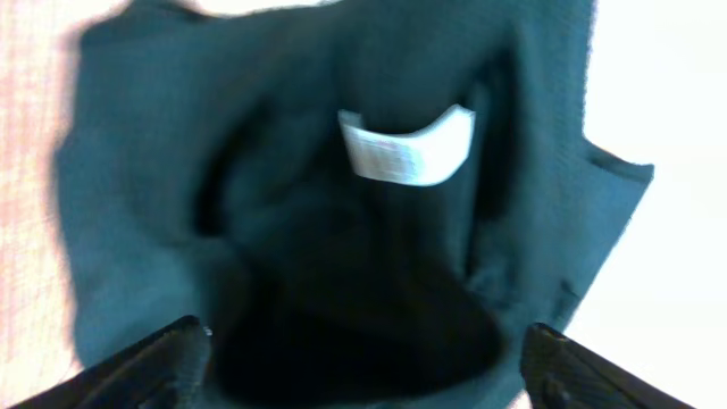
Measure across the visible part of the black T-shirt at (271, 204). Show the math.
Physical size ≈ 27.0 cm
Endpoints: (59, 204), (635, 204)
Size in pixels = 635 − 59 = 576 px
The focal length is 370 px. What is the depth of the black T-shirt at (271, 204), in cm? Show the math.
Depth = focal length × physical size / size in pixels = 370 × 27.0 / 576 = 17.3 cm
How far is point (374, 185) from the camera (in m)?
0.162
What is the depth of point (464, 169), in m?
0.159
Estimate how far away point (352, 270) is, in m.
0.182
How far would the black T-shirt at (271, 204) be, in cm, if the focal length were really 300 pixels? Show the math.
Depth = focal length × physical size / size in pixels = 300 × 27.0 / 576 = 14.1 cm
